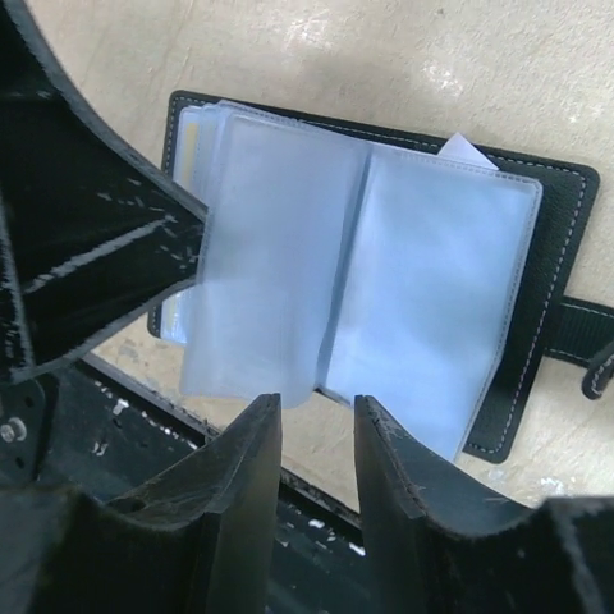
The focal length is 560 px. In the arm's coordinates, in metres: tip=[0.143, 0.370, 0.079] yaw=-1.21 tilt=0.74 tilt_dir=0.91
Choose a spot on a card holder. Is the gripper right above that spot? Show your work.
Card holder: pixel (566, 329)
Where the gripper would land: (385, 359)
Error right in the picture ≈ 0.058 m
Error up in the picture ≈ 0.015 m
Picture right, in the arm's axes = (cos(yaw), sin(yaw)) = (cos(-1.21), sin(-1.21)) = (0.353, -0.936)
Picture up, in the arm's axes = (-sin(yaw), cos(yaw)) = (0.936, 0.353)
Move = error right * picture right + error up * picture up = 0.058 * (0.353, -0.936) + 0.015 * (0.936, 0.353) = (0.035, -0.049) m
New position = tip + move = (0.143, 0.370) + (0.035, -0.049) = (0.178, 0.321) m
Length of the move = sqrt(0.035^2 + (-0.049)^2) = 0.060 m
Lined up (within 0.02 m)? 0.060 >= 0.02, so no
